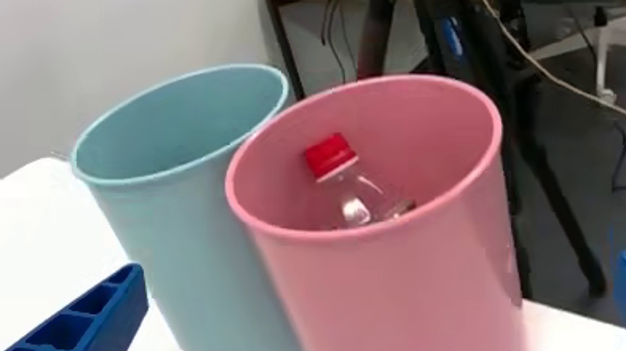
Operator: Would you say the red cap at 334,152 is wider than 0.3 inches?
A: Yes
B: No
Robot: A: Yes
Operator: Report the depth value at the pink bin.
A: 7 inches
B: 13 inches
Robot: B: 13 inches
